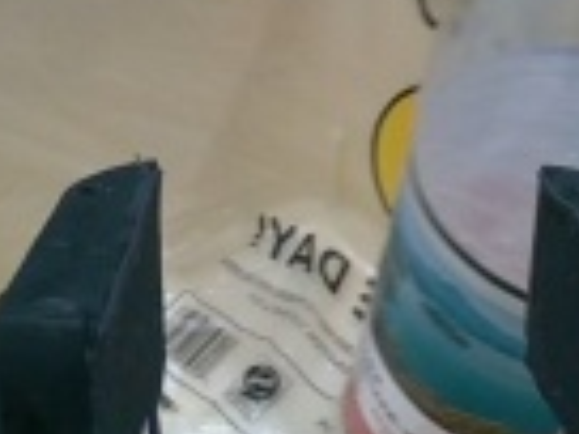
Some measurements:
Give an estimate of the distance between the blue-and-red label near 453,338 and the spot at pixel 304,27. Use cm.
It comes to 12.6 cm.
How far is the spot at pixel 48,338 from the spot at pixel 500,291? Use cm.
approx 9.3 cm
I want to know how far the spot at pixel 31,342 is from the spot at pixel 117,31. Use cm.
approx 16.9 cm
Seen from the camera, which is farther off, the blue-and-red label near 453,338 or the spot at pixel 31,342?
The blue-and-red label near 453,338 is the more distant one.
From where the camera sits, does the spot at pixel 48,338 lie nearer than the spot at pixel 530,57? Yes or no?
Yes.
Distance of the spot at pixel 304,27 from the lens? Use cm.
Estimated at 26.0 cm.
